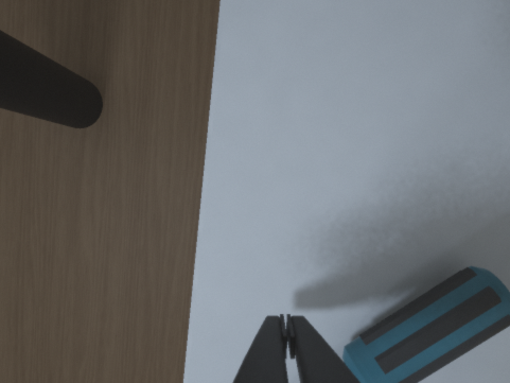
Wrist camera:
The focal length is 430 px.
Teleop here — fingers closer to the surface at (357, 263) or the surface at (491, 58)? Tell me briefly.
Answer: Nearer: the surface at (357, 263)
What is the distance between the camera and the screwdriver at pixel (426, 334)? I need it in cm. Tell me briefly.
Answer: About 14.9 centimetres.
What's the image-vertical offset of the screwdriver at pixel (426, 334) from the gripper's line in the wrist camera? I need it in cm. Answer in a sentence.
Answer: Move 0.1 centimetres down.
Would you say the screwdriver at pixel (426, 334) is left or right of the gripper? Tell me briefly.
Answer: right
